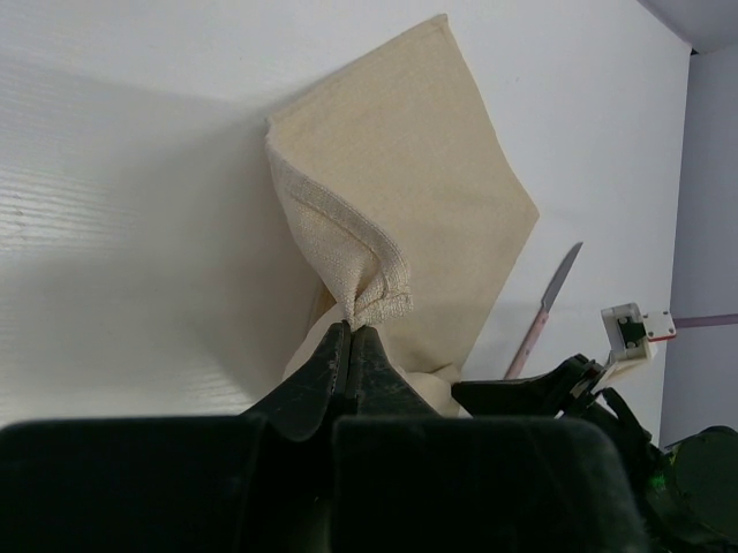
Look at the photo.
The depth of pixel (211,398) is 32.5 centimeters.
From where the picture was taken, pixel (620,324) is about 33.9 centimeters away.
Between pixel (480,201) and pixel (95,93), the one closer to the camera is pixel (95,93).
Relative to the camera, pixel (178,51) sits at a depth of 29.9 centimeters.
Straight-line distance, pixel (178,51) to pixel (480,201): 31.1 centimeters.
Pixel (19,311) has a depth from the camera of 25.9 centimeters.
